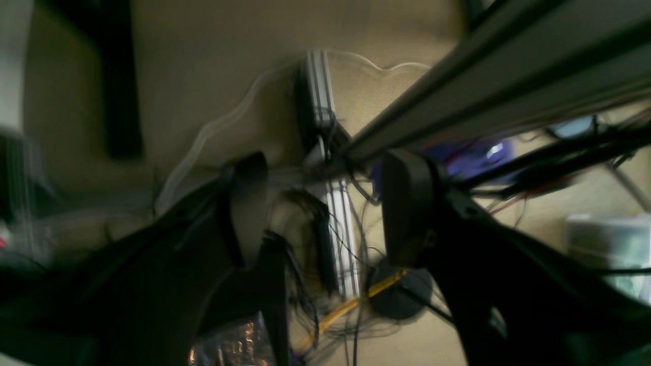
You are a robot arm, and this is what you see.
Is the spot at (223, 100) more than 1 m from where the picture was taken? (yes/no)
no
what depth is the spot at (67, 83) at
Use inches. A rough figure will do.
About 23 in.
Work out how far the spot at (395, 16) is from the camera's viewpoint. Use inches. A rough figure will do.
Approximately 28 in.
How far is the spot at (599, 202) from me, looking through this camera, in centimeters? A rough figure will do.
It's 84 cm away.
